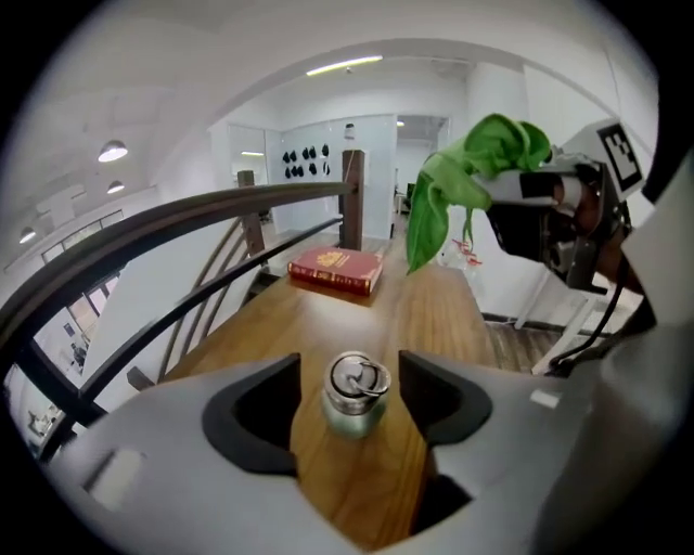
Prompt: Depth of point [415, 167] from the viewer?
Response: 4.10 meters

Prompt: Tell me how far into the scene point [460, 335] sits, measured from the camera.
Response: 0.30 meters

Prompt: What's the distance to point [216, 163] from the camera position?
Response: 1.83 meters

